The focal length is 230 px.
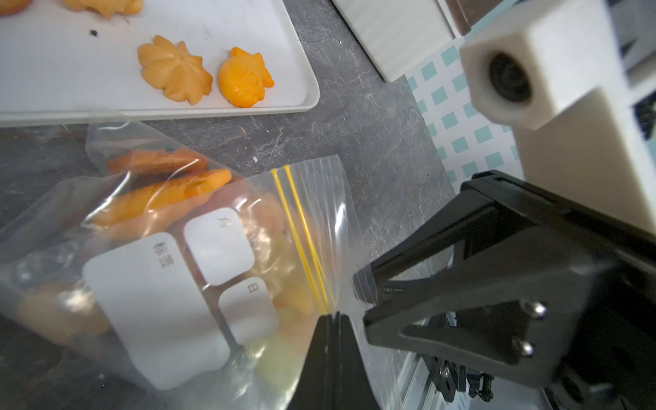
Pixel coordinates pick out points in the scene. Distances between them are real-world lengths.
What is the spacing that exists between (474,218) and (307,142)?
0.549 feet

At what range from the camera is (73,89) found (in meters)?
0.12

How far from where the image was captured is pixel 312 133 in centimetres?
24.6

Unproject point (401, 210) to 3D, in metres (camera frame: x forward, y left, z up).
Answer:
(0.332, -0.102, -0.015)

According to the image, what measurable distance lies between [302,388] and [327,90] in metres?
0.29

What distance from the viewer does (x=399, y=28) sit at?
0.35m

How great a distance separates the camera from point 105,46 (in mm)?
134

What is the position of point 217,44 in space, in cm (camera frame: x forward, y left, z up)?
(19.0, 9.4, 12.0)

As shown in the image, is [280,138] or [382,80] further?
[382,80]

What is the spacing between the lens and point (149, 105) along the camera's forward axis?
0.467ft

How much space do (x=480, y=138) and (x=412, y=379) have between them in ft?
1.56

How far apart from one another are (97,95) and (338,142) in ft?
0.66

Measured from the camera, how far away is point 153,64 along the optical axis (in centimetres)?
14.5

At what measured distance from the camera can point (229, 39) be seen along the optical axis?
20.1 cm

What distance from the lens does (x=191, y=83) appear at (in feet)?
0.51

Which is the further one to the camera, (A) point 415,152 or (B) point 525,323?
(A) point 415,152

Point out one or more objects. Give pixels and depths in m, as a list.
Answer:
- ziploc bag (149, 290): 0.090 m
